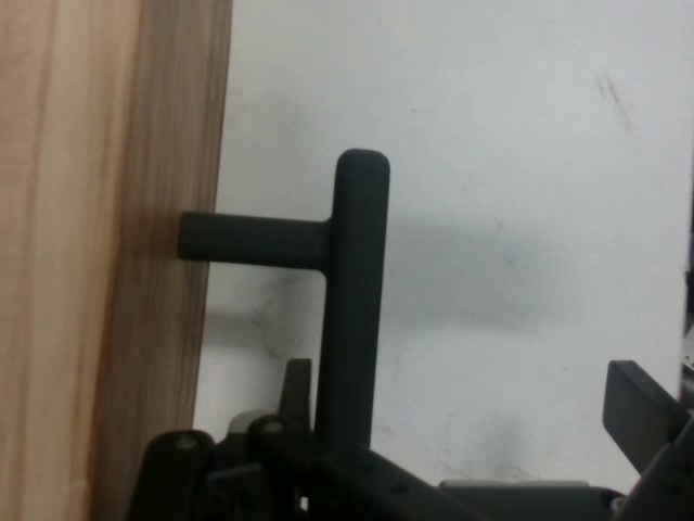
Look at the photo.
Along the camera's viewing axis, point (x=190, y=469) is 11.2cm out.
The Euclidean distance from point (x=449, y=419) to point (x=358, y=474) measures 14.7cm.
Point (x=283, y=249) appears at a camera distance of 15.2cm.
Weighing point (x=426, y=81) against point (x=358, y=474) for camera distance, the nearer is point (x=358, y=474).
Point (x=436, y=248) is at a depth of 25.0cm.
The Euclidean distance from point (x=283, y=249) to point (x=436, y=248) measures 10.9cm.
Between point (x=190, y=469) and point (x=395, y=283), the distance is 14.6cm.
